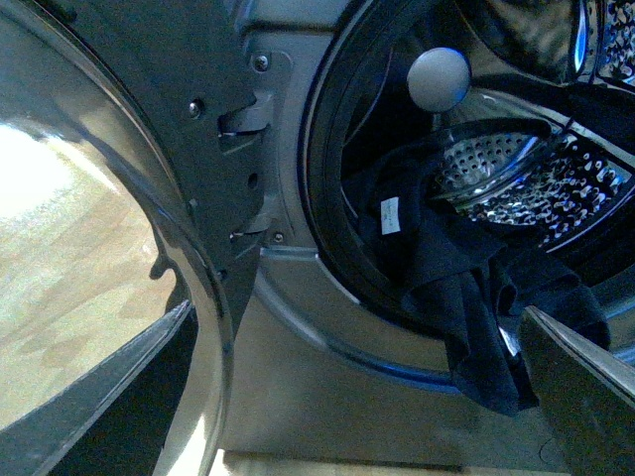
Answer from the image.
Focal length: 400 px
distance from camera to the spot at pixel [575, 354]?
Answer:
~8.0 centimeters.
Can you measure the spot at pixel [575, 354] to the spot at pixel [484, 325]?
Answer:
~28.9 centimeters.
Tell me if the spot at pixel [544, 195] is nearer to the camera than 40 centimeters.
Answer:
No.
